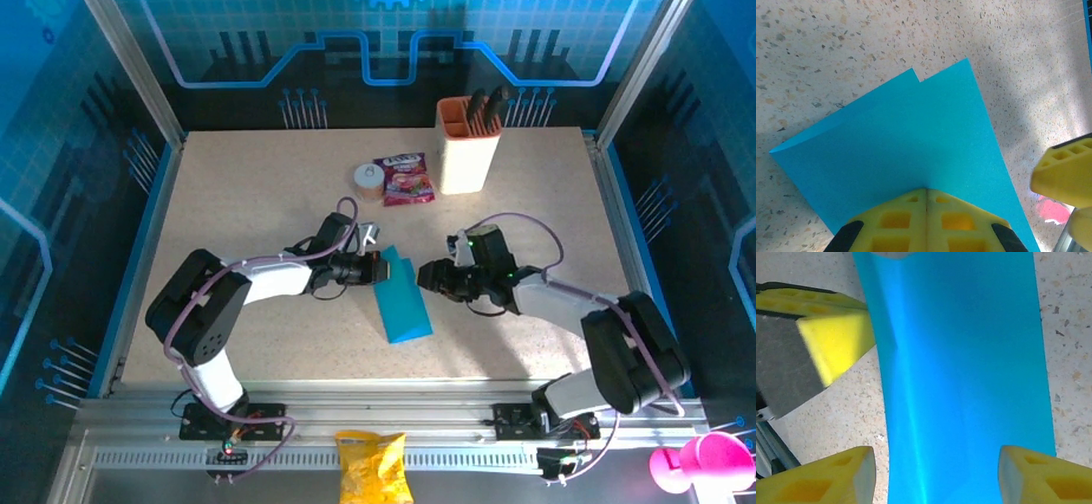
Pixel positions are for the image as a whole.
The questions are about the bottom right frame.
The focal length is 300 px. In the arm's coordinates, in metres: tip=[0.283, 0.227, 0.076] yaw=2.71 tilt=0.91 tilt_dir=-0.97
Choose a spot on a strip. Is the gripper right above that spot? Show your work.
Strip: pixel (969, 356)
Going straight down, the gripper lands at: (1042, 419)
Error right in the picture ~ -0.043 m
Error up in the picture ~ 0.029 m
Picture right, in the arm's axes = (cos(yaw), sin(yaw)) = (cos(2.71), sin(2.71)) = (-0.908, 0.418)
Picture up, in the arm's axes = (-sin(yaw), cos(yaw)) = (-0.418, -0.908)
Move = error right * picture right + error up * picture up = -0.043 * (-0.908, 0.418) + 0.029 * (-0.418, -0.908) = (0.027, -0.044) m
Target = tip + move = (0.283, 0.227) + (0.027, -0.044) = (0.310, 0.183) m
Distance to move = sqrt(0.027**2 + (-0.044)**2) = 0.052 m
Lined up (within 0.02 m)? 0.052 >= 0.02, so no
